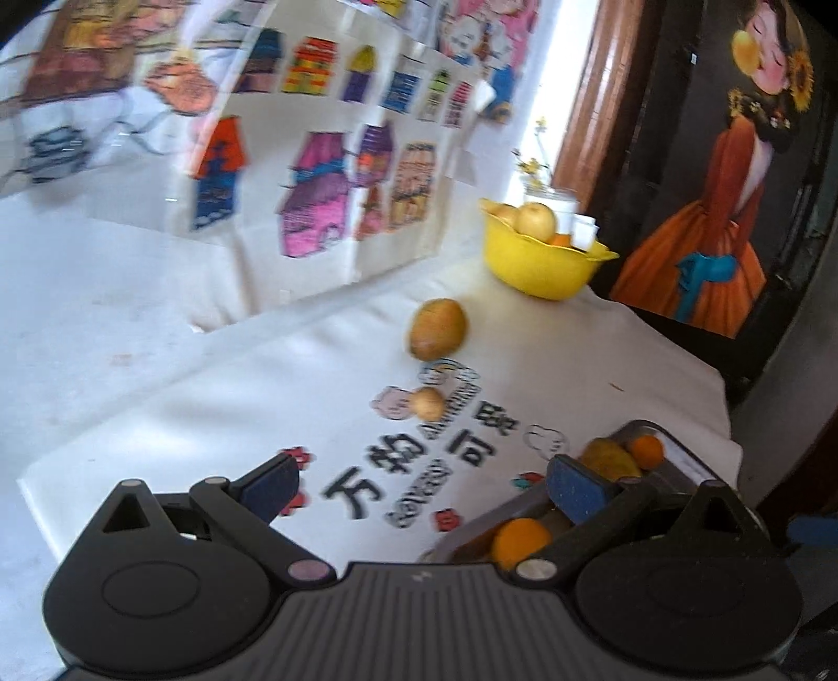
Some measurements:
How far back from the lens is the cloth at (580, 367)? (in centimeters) 43.5 centimeters
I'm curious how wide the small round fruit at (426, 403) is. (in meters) 0.029 meters
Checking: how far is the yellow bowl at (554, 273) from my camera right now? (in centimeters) 50.5 centimeters
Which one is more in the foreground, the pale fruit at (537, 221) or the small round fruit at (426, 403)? the small round fruit
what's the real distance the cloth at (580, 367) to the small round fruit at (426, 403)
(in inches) 9.1 inches
